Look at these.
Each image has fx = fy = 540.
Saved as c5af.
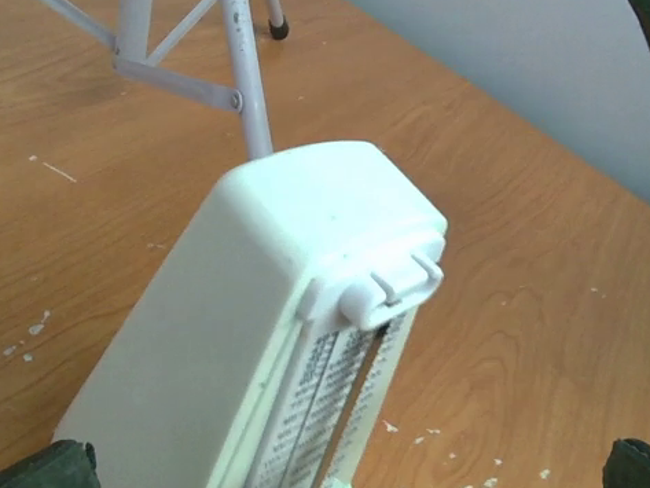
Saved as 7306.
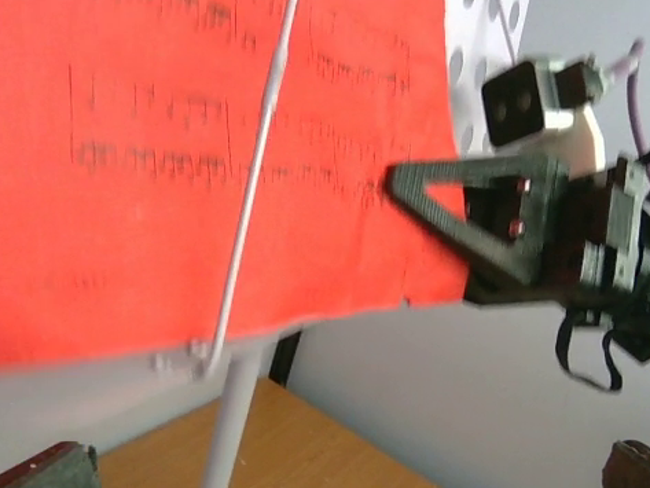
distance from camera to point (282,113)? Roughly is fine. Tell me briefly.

Roughly 187 mm.

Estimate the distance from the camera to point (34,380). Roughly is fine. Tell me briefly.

Somewhere near 131 mm.

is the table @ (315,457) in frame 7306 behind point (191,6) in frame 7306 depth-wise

Yes.

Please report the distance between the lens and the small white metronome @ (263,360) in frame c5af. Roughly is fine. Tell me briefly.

Depth: 89 mm.

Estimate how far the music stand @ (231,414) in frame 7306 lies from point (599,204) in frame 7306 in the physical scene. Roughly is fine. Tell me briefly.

Roughly 241 mm.

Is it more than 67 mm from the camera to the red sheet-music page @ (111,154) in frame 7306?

Yes.

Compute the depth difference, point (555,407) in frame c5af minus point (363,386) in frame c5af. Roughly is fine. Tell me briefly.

Point (555,407) in frame c5af sits 225 mm further back.

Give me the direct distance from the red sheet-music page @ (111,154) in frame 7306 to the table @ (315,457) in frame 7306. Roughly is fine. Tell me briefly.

It's about 792 mm.

